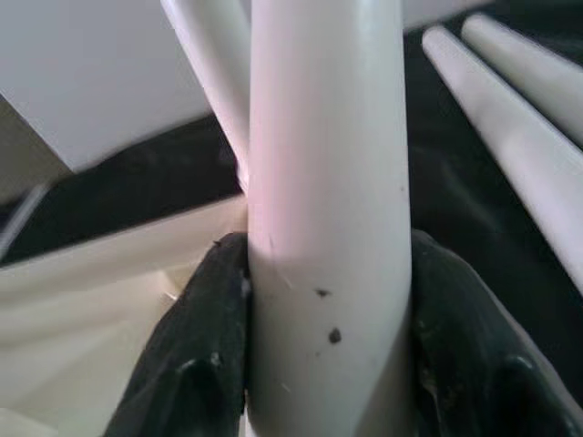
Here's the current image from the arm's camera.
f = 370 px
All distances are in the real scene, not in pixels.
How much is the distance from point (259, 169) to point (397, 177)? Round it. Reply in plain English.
approx 3 cm
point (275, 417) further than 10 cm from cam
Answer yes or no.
No
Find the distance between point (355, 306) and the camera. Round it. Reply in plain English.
Roughly 6 cm from the viewpoint.
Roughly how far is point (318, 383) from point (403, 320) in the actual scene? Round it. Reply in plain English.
Approximately 2 cm.
